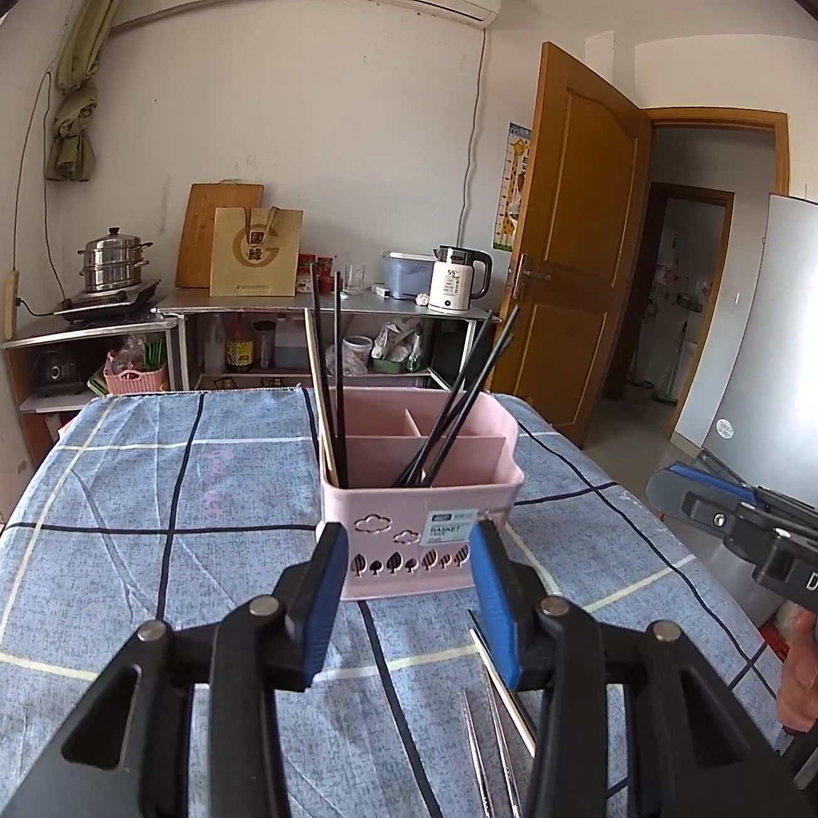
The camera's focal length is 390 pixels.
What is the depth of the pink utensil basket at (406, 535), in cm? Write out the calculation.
True span ~ 14.0 cm
Edge pixels: (322, 495), (522, 484)
Span in pixels = sqrt((522 - 322)**2 + (495 - 484)**2) = 200 px
Distance = focal length * true span / span in pixels = 390 * 14.0 / 200 = 27.3 cm
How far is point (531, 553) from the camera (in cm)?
35.4
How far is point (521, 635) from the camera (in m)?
0.069
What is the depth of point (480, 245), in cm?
166.0
